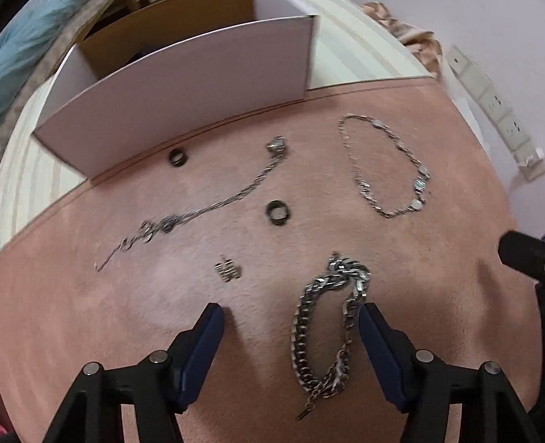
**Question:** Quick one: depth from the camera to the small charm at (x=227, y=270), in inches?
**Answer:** about 5.1 inches

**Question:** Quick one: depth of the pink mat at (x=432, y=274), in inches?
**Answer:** about 4.8 inches

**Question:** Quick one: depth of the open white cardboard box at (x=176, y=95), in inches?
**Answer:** about 5.0 inches

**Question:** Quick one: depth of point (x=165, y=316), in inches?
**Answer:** about 4.8 inches

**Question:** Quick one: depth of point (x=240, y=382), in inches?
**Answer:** about 4.3 inches

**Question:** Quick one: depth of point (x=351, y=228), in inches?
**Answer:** about 5.3 inches

